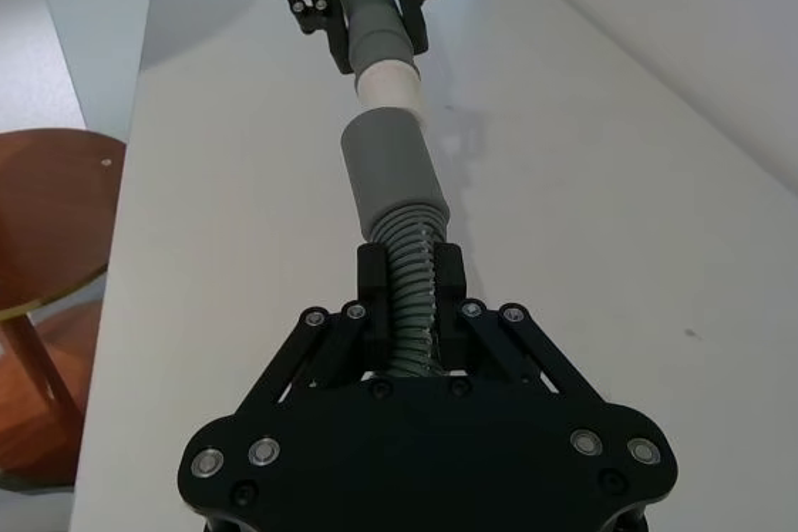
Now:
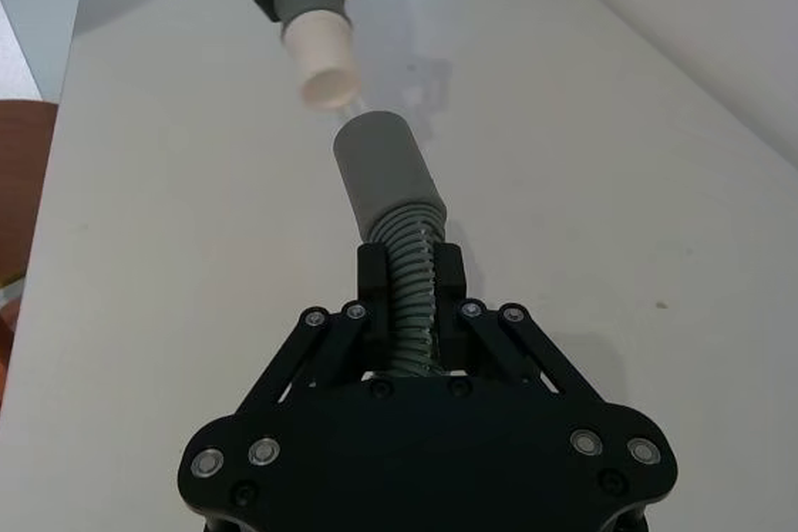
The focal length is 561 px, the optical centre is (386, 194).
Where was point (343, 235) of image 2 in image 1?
hidden
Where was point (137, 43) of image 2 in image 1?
[197, 79]
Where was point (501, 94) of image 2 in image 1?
[533, 136]
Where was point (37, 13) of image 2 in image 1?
[91, 48]
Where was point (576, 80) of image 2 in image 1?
[604, 125]
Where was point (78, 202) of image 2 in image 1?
[149, 221]
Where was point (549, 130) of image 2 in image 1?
[579, 170]
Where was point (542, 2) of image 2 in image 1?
[570, 52]
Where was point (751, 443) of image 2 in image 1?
[777, 464]
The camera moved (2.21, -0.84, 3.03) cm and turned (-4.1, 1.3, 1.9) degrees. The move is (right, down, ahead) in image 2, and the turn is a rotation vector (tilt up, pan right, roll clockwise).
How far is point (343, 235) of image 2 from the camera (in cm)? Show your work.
Same point in image 1: hidden, so can't triangulate
Estimated depth ≈ 34.2 cm
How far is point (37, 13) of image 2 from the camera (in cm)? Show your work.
Same point in image 1: (91, 48)
Lens distortion: small
Corrected for the turn = (91, 48) rotated by (4.1, -1.3, -1.9) degrees = (63, 13)
Parallax in x = 63 − 37 = 26 px
Pixels from centre = 63 − 386 = -323 px
Depth = (focal length × move right − pixels from centre × move ahead) ÷ parallax = (561 × 2.21 − (-323) × 3.03) ÷ 26 = (1239.81 − (-978.69)) ÷ 26 = 2218.5 ÷ 26 = 85.3 cm
